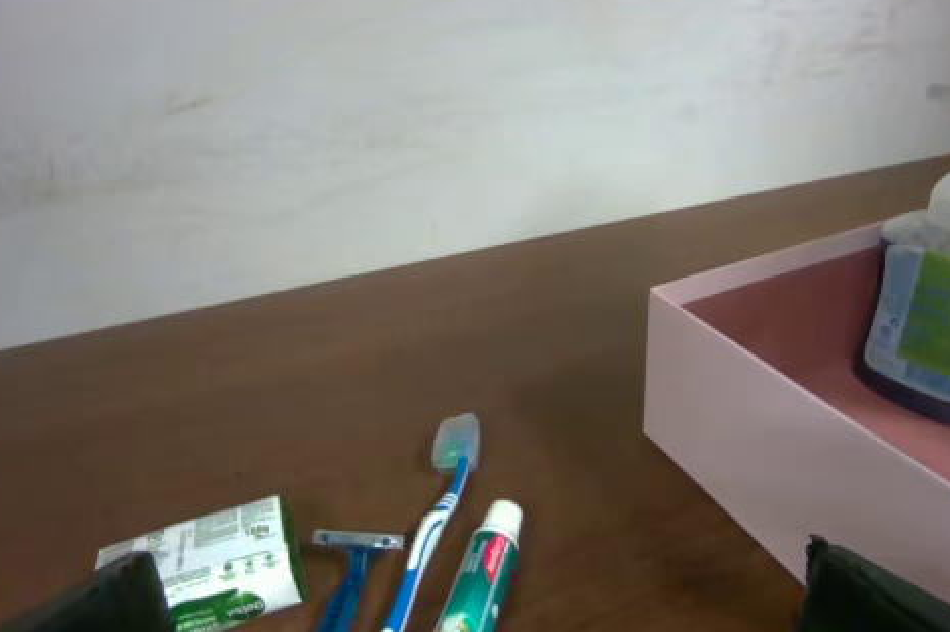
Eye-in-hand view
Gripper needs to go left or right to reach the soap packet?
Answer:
left
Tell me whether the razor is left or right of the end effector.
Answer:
left
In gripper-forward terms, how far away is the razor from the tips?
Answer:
~6.7 in
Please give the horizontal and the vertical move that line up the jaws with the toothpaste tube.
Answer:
0.2 in to the left; 5.5 in down
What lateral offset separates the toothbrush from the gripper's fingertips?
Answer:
0.8 in to the left
